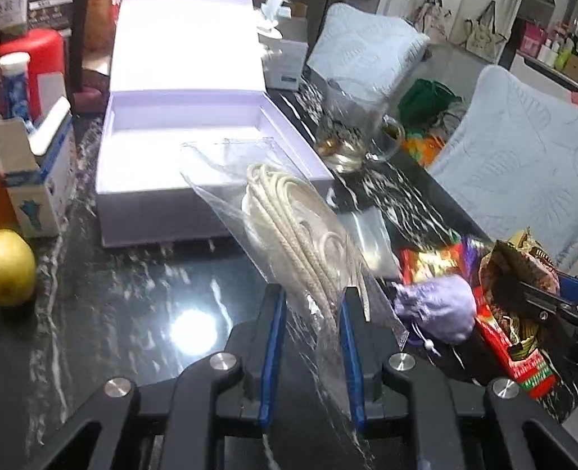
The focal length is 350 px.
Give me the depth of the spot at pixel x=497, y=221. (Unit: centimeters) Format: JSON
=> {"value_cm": 60.6}
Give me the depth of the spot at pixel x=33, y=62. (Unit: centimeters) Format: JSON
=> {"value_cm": 24.7}
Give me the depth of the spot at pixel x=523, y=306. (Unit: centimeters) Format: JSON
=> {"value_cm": 15.6}
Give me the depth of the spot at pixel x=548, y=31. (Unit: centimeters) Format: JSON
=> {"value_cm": 126.7}
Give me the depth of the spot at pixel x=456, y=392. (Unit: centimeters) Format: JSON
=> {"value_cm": 7.1}
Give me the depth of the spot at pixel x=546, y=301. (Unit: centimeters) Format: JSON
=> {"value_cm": 14.7}
